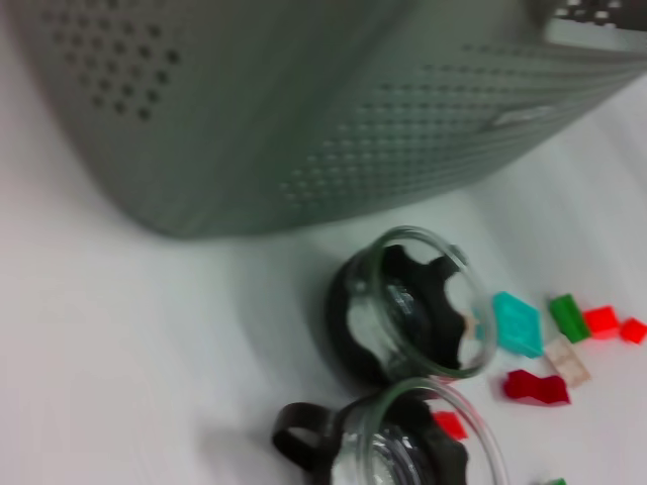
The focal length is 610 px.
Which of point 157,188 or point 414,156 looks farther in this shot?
point 414,156

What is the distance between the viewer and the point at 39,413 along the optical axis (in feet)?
0.669

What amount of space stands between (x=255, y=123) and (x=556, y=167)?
0.389 metres

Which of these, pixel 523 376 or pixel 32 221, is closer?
pixel 32 221

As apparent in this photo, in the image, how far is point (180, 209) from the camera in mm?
238

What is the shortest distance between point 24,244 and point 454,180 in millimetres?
233

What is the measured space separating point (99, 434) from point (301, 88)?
0.440 ft

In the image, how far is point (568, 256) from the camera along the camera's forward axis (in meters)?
0.457

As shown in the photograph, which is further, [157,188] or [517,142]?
[517,142]

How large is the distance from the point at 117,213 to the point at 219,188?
0.181 ft

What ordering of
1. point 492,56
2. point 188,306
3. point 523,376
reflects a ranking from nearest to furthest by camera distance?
point 492,56
point 188,306
point 523,376

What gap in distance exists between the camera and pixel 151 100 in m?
0.209

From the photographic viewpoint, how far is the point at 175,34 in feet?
0.621

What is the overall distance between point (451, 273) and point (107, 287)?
16.5 centimetres

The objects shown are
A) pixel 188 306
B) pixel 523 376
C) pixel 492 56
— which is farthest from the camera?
pixel 523 376

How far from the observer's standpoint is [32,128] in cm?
25.0

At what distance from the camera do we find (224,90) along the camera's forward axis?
0.187 m

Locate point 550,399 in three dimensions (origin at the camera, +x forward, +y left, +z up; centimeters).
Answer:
(35.7, -13.4, -8.8)

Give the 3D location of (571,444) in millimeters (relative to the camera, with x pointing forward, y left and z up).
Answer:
(359, -147, -114)

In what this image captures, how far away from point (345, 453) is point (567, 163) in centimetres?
39.3

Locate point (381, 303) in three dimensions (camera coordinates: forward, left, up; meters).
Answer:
(0.254, -0.027, -0.024)

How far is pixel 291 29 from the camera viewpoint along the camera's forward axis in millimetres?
165

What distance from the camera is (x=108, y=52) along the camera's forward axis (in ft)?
0.707
